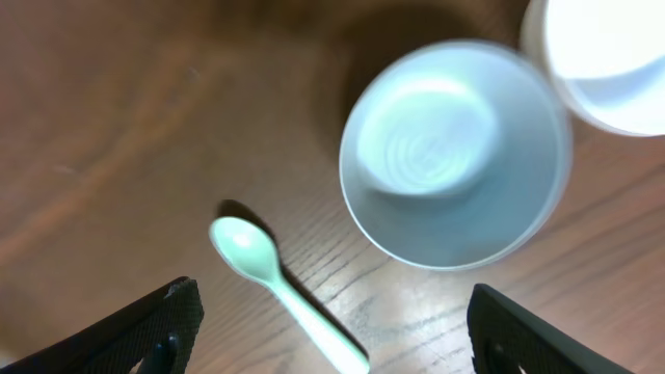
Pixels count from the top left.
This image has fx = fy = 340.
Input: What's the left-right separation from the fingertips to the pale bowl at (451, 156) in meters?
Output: 0.079 m to the right
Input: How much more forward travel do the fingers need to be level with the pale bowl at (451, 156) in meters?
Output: 0.136 m
